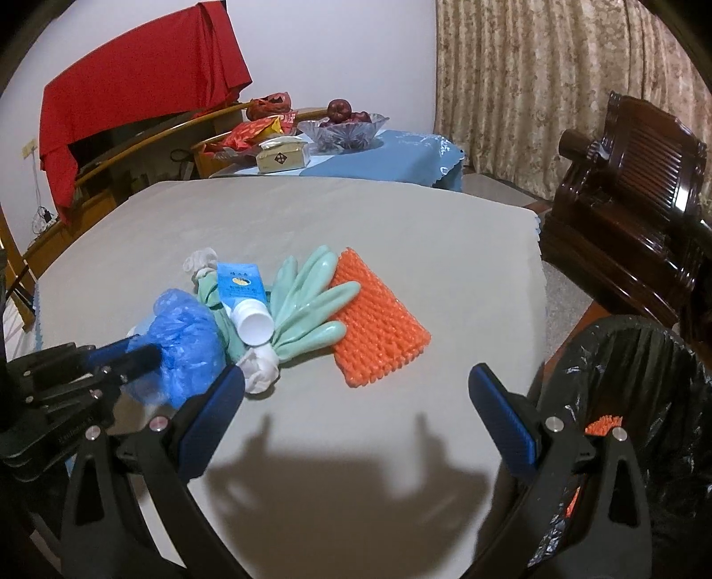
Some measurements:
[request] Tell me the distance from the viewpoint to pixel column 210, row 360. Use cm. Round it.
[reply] 16 cm, roughly.
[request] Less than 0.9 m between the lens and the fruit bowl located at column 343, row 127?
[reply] yes
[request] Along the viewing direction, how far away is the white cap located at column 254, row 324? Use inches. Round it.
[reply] I'd say 7 in.
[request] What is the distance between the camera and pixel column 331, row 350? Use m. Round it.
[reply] Maybe 0.22 m.
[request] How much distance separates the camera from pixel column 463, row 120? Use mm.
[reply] The depth is 1849 mm.
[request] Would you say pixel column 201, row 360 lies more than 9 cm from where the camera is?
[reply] yes
